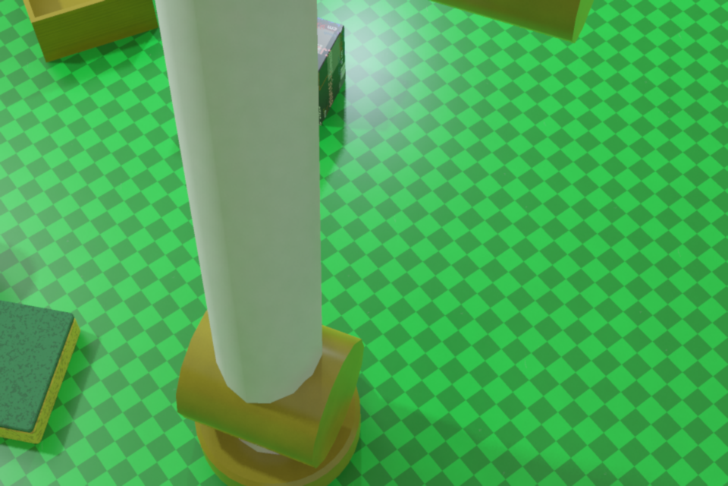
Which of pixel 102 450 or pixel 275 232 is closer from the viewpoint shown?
pixel 275 232

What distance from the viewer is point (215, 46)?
538 millimetres

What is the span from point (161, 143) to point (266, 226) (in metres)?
0.49

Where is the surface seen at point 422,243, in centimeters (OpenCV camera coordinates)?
(5.4, 0.0, 105.3)

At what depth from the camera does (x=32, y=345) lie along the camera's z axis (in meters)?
0.97

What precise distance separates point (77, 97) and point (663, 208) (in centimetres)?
57.7

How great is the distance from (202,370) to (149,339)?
177 mm

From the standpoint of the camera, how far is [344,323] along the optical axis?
3.319 feet

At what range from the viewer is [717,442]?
95.3 cm

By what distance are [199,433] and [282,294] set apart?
0.827 ft

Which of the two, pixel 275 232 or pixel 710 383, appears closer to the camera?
pixel 275 232

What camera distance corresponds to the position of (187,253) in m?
1.05

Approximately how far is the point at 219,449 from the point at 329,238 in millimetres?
235

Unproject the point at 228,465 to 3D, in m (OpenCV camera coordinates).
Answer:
(-0.106, 0.175, 0.908)

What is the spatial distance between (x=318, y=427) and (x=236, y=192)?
25.7 cm

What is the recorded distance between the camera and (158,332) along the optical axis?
3.306 ft

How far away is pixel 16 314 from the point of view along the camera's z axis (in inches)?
38.69

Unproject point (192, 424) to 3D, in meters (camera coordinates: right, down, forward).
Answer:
(-0.143, 0.152, 0.963)

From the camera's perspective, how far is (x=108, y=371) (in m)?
0.99

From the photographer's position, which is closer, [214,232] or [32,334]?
[214,232]

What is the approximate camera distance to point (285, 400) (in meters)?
0.83
